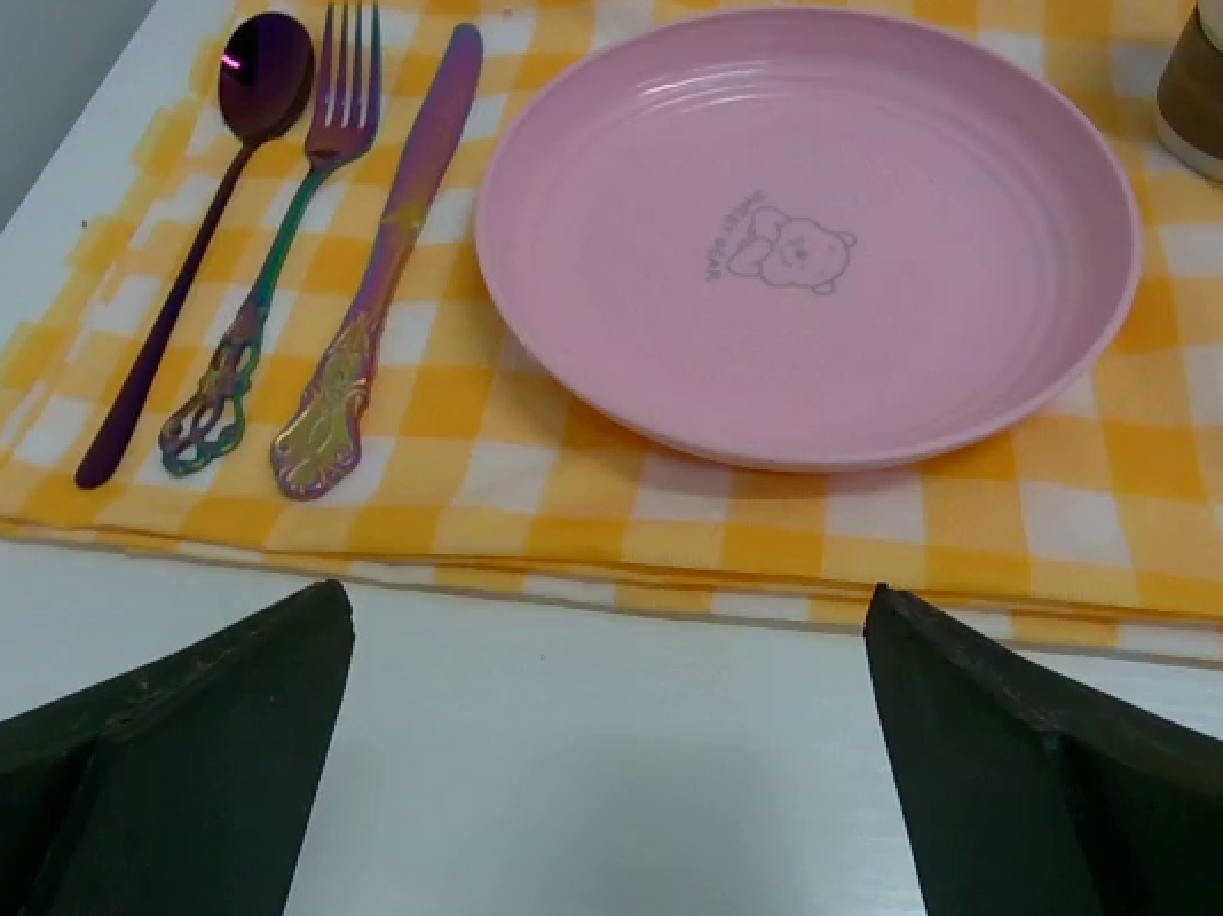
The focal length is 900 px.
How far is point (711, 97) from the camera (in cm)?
33.1
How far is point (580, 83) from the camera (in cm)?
31.6
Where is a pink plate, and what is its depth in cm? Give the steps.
Position in the image: (798, 237)
Opposite edges: (477, 240), (1137, 240)
Size in the image = 1137 - 477 = 660 px
Real size ≈ 19.6 cm
Distance from the camera = focal length × real size / size in the image = 900 × 19.6 / 660 = 26.7 cm
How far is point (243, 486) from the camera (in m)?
0.261
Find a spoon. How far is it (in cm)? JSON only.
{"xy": [266, 65], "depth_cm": 34.7}
